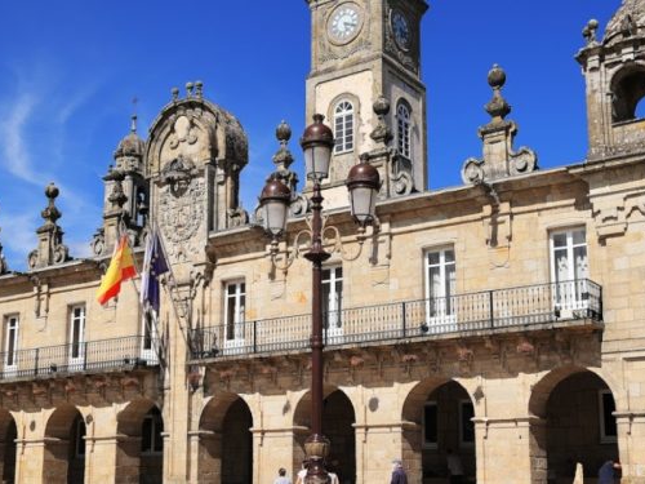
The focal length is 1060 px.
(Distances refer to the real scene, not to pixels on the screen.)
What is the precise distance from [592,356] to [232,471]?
1066cm

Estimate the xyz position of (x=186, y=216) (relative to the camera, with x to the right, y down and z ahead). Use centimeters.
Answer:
(-339, -64, 2648)

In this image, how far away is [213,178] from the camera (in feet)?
86.9

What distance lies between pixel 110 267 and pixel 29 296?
19.7 ft

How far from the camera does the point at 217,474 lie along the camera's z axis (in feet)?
82.6

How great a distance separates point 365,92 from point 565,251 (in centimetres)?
951

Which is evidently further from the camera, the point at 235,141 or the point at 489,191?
the point at 235,141

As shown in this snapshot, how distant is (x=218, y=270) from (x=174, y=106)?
478 cm

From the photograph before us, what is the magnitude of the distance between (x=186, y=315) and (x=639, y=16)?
40.9 ft

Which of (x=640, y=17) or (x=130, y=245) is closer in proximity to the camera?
(x=640, y=17)

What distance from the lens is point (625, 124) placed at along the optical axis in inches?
796

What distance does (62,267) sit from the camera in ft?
95.6

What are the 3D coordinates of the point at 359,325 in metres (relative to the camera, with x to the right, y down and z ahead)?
(0.79, 1.81, 22.88)

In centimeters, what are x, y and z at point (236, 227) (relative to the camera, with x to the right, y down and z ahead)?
(-204, -34, 2536)

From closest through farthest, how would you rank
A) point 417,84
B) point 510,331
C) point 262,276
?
1. point 510,331
2. point 262,276
3. point 417,84

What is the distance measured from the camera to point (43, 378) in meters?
27.8

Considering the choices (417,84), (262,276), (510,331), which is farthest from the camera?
(417,84)

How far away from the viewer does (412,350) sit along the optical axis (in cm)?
2161

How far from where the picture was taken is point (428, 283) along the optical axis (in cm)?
2254

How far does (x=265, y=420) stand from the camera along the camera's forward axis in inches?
937

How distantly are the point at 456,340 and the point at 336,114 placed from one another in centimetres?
1010

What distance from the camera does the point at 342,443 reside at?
82.7 feet

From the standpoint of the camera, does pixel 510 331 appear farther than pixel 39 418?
No
